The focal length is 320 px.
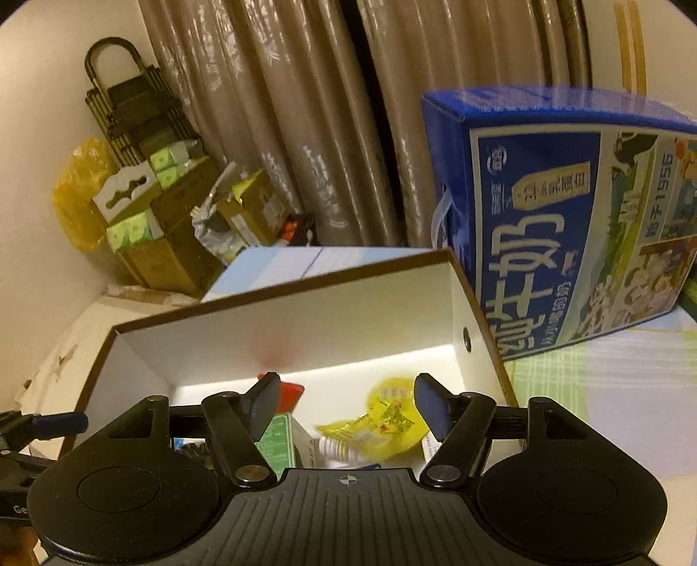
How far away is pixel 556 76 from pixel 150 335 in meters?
1.201

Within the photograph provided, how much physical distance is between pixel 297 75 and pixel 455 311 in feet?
4.240

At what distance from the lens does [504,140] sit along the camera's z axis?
0.142 metres

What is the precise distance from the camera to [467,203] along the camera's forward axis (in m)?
0.174

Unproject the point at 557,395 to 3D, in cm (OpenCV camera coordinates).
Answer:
(18.8, 8.5, 24.0)

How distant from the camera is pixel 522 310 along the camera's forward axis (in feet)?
0.759

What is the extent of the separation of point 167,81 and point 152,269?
1182mm

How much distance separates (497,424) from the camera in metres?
0.082

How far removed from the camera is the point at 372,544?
0.132ft

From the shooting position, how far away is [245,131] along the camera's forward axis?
1372 mm

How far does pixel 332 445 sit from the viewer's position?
9.33 inches

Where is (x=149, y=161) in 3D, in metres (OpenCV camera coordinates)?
(-0.831, -0.586, 1.092)

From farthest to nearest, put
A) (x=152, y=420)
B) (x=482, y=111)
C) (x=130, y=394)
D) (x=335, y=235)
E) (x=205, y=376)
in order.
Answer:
(x=335, y=235) → (x=205, y=376) → (x=130, y=394) → (x=482, y=111) → (x=152, y=420)

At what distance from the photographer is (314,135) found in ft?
4.269

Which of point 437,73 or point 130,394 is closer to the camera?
point 130,394

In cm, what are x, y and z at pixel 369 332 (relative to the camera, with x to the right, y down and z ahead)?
(1.9, 2.8, 29.1)

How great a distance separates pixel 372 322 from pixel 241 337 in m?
0.122

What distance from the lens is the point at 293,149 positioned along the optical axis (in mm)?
1406

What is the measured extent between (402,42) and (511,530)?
127.5 cm

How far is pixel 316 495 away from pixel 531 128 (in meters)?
0.183

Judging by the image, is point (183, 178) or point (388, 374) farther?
point (183, 178)

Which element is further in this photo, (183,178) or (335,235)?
(335,235)

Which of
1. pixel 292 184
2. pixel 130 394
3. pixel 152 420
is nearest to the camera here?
pixel 152 420
